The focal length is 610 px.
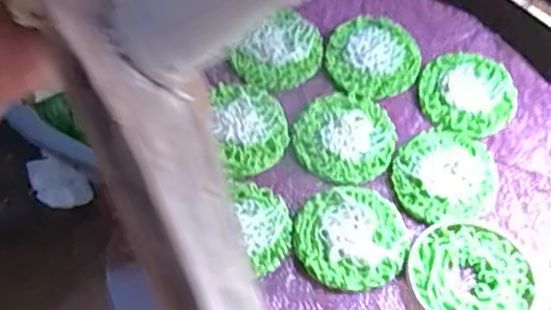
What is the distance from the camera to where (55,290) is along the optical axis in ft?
1.97

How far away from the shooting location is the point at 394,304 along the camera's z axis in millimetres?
421

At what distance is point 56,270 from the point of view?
2.003 ft

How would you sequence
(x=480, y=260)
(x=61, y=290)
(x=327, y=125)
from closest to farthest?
(x=480, y=260) < (x=327, y=125) < (x=61, y=290)

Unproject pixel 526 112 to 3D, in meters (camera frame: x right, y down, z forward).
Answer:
(0.208, -0.035, 0.512)

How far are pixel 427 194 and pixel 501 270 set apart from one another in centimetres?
7.4

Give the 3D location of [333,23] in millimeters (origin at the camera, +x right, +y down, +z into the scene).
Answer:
(52, -118, 555)

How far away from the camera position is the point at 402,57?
52.5 centimetres

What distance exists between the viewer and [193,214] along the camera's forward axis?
165mm

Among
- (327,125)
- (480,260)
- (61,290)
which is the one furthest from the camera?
(61,290)

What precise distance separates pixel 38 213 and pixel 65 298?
0.10 m

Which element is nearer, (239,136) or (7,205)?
(239,136)

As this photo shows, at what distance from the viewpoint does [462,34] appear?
21.58 inches

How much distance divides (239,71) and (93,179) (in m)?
0.23

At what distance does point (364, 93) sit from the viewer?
512mm

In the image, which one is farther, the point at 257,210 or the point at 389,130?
the point at 389,130

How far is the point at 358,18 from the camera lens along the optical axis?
1.775ft

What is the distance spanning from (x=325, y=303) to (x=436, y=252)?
3.52 inches

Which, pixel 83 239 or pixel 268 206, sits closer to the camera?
pixel 268 206

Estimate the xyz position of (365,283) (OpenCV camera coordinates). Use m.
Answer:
(0.062, 0.089, 0.426)

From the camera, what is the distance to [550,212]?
1.539 ft

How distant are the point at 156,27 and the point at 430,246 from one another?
31.6 centimetres

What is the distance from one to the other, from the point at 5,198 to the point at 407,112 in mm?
427
